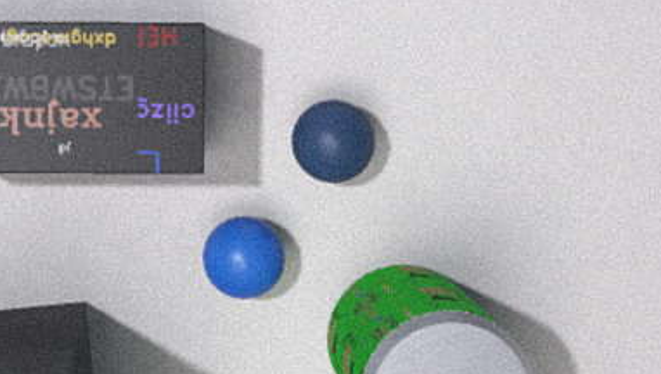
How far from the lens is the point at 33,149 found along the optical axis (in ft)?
1.803

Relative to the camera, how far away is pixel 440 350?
0.548 meters

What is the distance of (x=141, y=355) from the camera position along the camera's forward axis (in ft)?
2.111

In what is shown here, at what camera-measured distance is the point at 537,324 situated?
66.9 cm

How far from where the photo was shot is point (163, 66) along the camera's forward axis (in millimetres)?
553

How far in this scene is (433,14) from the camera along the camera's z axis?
641mm

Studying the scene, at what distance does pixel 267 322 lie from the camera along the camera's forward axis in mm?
650
